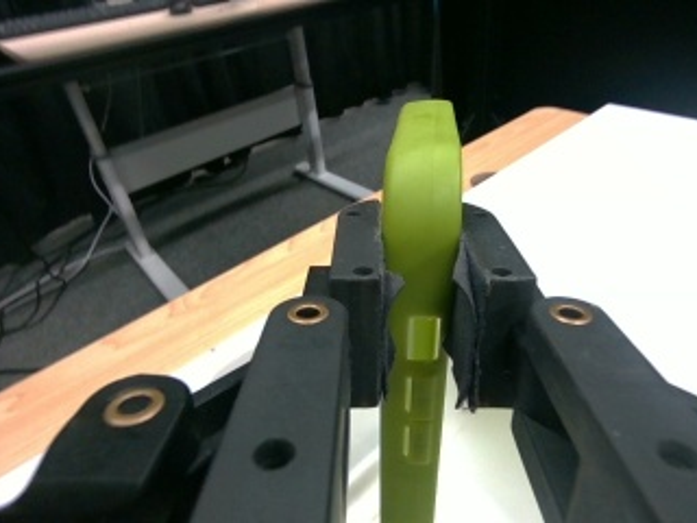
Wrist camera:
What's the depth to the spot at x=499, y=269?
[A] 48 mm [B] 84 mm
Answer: [B]
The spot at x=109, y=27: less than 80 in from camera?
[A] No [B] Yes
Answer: [B]
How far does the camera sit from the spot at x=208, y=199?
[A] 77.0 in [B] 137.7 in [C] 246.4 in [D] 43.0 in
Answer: [A]
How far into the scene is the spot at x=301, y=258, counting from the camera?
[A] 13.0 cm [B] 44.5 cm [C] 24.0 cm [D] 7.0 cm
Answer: [B]
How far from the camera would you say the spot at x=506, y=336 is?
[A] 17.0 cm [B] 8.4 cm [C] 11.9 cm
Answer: [B]
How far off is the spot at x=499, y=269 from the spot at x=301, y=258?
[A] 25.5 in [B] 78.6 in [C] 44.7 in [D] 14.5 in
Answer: [D]
